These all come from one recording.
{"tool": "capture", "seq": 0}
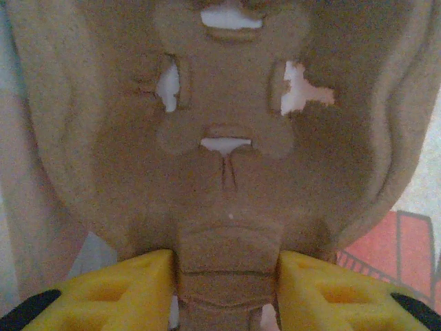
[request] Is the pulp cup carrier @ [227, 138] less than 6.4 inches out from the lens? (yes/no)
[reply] Yes
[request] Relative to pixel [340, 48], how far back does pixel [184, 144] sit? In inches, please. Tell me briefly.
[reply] About 0.8 inches.
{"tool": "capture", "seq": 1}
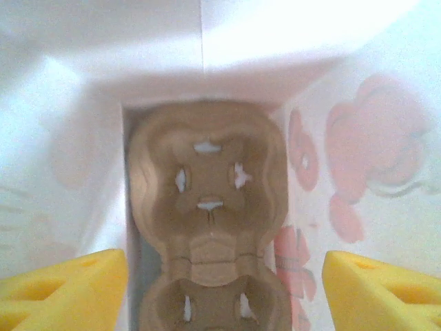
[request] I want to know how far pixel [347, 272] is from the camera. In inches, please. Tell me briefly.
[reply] It's 3.0 inches away.
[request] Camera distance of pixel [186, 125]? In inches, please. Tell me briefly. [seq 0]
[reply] About 4.4 inches.
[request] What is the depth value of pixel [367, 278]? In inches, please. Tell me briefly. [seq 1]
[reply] 2.7 inches, roughly.
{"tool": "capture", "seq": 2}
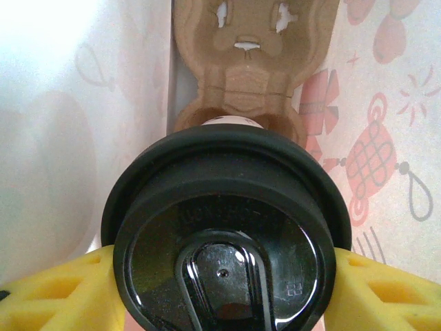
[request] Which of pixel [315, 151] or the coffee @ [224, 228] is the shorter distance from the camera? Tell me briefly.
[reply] The coffee @ [224, 228].
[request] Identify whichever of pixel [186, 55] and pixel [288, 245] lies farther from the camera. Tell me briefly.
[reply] That would be pixel [186, 55].
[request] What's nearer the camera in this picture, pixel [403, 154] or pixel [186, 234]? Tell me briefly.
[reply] That's pixel [186, 234].
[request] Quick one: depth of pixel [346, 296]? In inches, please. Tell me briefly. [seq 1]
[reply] Roughly 3.0 inches from the viewpoint.
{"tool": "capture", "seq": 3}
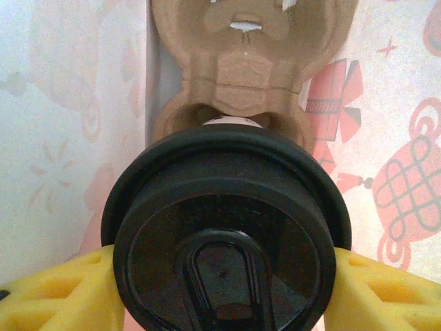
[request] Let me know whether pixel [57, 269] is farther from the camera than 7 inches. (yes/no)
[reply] No
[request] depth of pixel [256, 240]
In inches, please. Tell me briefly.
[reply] It's 3.2 inches away.
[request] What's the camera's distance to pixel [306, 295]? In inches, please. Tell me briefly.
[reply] Looks like 3.3 inches.
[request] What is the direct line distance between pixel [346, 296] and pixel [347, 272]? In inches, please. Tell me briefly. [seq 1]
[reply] Somewhere around 0.3 inches.
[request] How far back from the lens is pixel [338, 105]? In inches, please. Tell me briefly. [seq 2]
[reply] Looks like 6.6 inches.
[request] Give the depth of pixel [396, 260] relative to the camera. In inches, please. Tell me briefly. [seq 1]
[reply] Around 3.1 inches.
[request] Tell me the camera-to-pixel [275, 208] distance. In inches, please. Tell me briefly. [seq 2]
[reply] About 2.9 inches.
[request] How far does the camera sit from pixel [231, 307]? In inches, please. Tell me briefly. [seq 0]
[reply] 3.6 inches or so.
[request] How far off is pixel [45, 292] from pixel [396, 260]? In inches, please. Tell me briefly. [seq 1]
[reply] Just about 4.0 inches.
